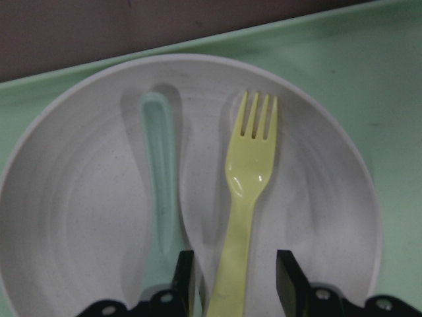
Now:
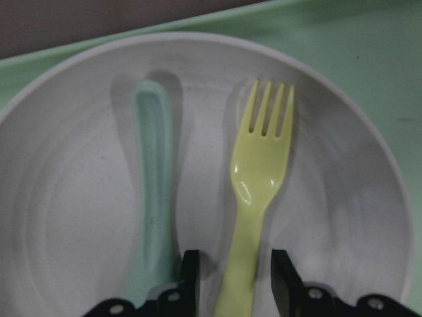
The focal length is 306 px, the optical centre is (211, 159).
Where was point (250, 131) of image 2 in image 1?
[242, 135]
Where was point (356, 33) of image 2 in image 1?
[331, 51]
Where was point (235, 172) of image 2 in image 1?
[229, 170]
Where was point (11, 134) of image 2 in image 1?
[42, 137]
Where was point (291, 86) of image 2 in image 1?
[275, 97]
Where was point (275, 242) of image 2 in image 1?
[265, 230]
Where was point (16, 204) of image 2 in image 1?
[43, 197]
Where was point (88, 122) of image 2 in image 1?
[105, 127]
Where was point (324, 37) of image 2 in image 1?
[304, 55]
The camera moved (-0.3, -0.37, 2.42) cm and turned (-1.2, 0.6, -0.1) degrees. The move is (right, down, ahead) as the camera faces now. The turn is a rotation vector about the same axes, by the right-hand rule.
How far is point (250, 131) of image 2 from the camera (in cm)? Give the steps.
Match in image 1: (242, 135)
Lens distortion: small
Without the rotation = (242, 135) rotated by (1.2, -0.6, 0.1) degrees = (239, 129)
Disparity in x = 239 - 250 = -11 px
Pixels from centre = 239 - 211 = 28 px
Depth = (focal length × move right - pixels from centre × move ahead) / disparity = (306 × (-0.3) - 28 × 2.42) / (-11) = (-91.8 - 67.76) / (-11) = -159.56 / (-11) = 14.5 cm
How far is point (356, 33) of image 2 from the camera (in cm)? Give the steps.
Match in image 1: (331, 51)
Lens distortion: small
Without the rotation = (331, 51) rotated by (1.2, -0.6, 0.1) degrees = (328, 44)
Disparity in x = 328 - 356 = -28 px
Pixels from centre = 328 - 211 = 117 px
Depth = (focal length × move right - pixels from centre × move ahead) / disparity = (306 × (-0.3) - 117 × 2.42) / (-28) = (-91.8 - 283.14) / (-28) = -374.94 / (-28) = 13.4 cm
